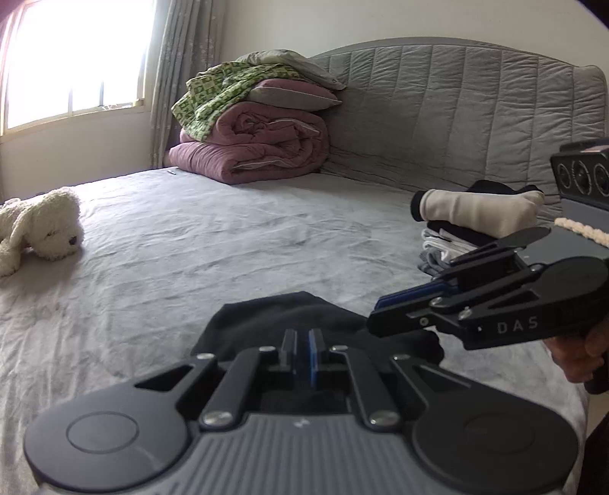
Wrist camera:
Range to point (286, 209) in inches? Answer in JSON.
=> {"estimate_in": 25}
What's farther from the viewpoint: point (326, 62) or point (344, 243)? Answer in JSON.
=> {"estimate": "point (326, 62)"}
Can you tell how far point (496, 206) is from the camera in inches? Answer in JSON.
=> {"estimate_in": 12}
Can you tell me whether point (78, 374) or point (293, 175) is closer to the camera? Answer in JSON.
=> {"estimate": "point (78, 374)"}
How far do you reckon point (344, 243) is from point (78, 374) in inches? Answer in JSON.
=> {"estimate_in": 17}
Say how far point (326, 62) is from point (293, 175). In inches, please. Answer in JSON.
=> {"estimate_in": 27}
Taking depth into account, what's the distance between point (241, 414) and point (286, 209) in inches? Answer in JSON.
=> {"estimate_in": 24}
